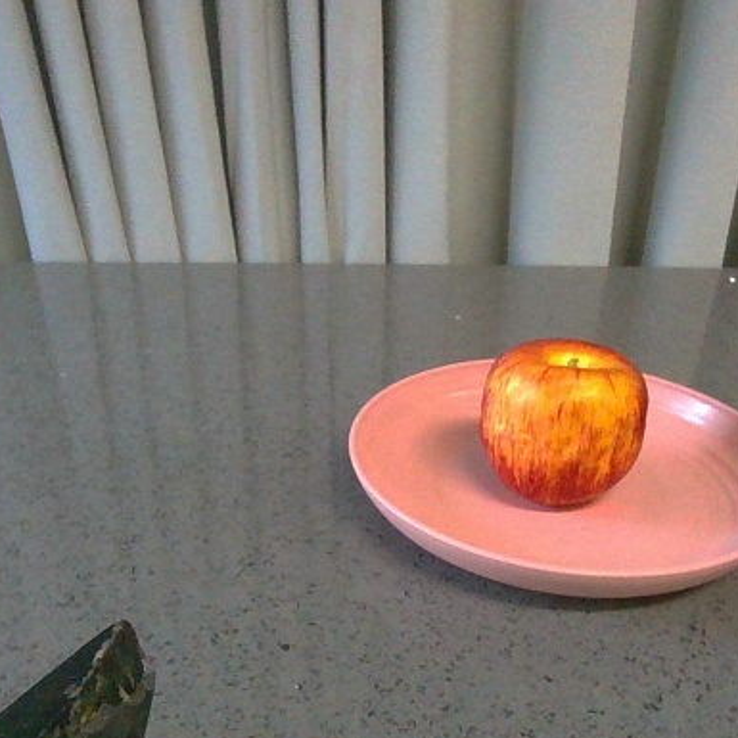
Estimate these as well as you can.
> Before I do anything, I need to know how wide the apple seen at column 566, row 401 is.
2.6 in
